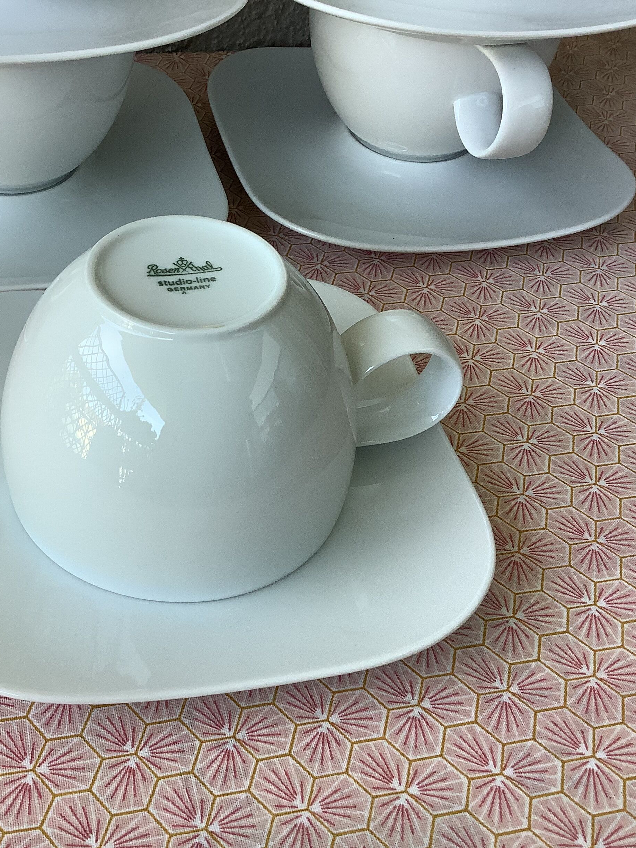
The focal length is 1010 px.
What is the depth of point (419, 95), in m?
0.33
